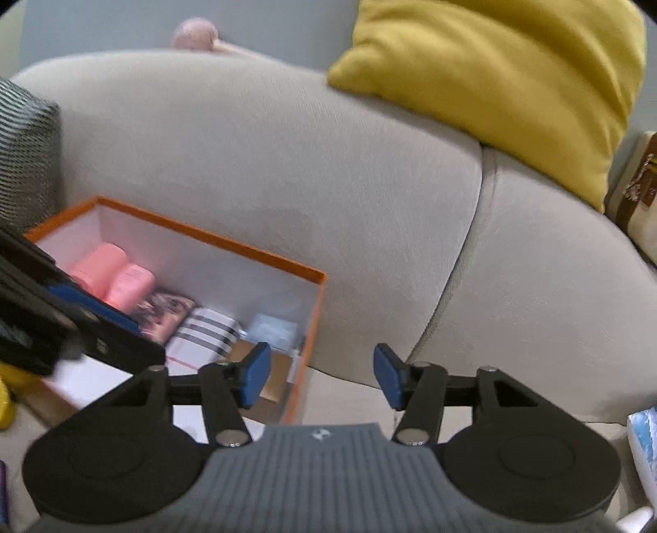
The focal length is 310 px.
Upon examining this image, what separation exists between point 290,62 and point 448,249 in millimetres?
321

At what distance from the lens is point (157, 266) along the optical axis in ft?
0.979

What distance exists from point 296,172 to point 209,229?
10.1 cm

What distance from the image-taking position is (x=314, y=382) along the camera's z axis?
33.2cm

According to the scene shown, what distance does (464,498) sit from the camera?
38mm

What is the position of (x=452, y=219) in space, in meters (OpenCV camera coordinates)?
(0.113, -0.057, 0.266)

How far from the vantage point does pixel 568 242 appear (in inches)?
10.27

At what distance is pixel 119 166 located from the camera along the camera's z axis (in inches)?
10.29

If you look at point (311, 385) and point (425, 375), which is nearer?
point (425, 375)

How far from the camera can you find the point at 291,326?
29.6cm

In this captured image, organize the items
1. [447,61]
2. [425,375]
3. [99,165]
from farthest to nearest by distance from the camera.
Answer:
[99,165], [447,61], [425,375]

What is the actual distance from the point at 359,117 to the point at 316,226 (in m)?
0.110

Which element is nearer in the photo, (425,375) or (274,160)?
(425,375)

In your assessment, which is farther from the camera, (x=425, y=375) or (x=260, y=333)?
(x=260, y=333)

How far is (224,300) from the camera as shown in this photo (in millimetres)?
303

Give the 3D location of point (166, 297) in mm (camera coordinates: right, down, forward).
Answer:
(-184, 19, 307)

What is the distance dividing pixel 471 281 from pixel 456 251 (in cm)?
3.5

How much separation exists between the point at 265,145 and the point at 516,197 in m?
0.250

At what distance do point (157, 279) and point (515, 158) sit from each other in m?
0.417

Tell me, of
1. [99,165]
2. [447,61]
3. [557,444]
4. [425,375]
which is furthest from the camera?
[99,165]

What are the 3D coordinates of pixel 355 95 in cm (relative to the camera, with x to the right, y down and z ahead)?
(2.3, -17.7, 25.3)

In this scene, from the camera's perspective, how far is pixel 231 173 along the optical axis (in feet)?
0.861

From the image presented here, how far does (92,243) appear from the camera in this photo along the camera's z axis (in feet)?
0.920
